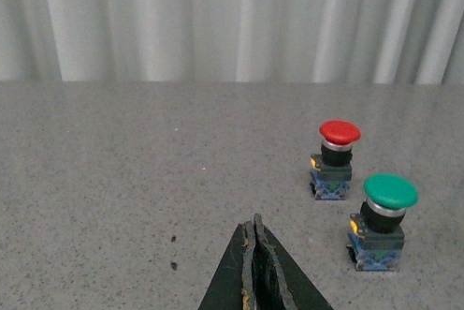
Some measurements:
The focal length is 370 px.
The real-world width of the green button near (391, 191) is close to 3.7 centimeters.
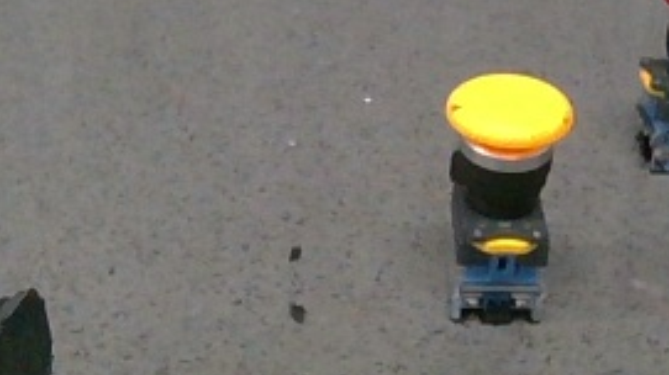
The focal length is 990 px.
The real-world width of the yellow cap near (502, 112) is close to 3.8 centimeters.
